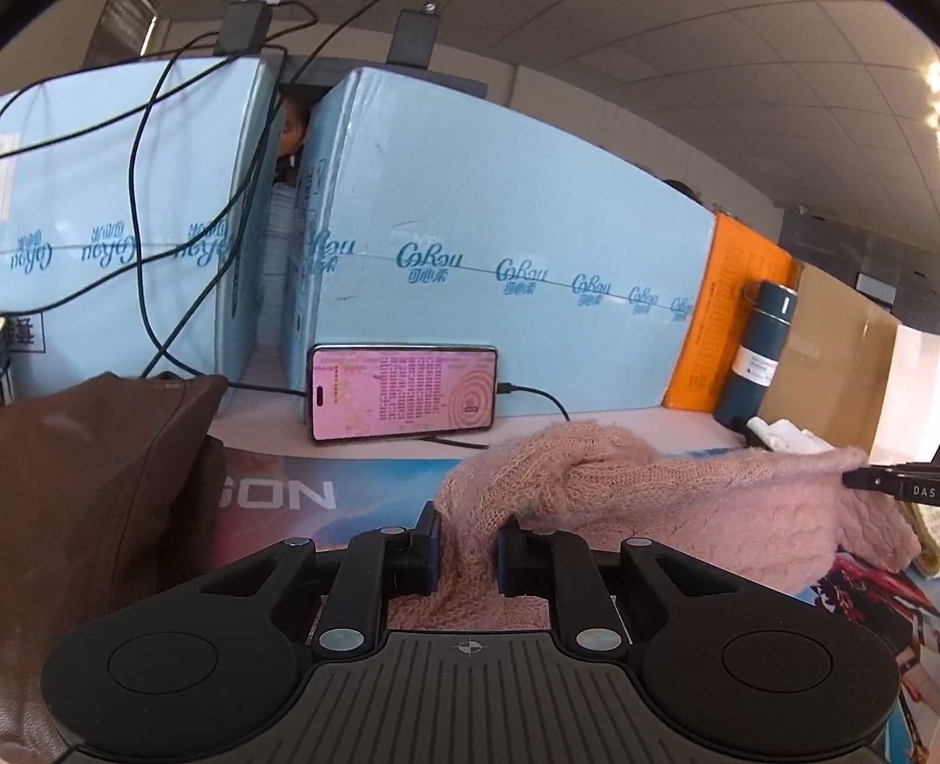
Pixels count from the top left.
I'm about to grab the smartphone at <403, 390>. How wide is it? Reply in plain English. The smartphone at <403, 390> has a width of 7 centimetres.
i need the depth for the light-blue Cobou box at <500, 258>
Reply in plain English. Relative to the camera, the light-blue Cobou box at <500, 258> sits at a depth of 34 centimetres.
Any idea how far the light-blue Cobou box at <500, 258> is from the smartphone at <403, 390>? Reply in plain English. The distance from the light-blue Cobou box at <500, 258> to the smartphone at <403, 390> is 13 centimetres.
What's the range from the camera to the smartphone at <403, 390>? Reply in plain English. The smartphone at <403, 390> has a depth from the camera of 33 centimetres.
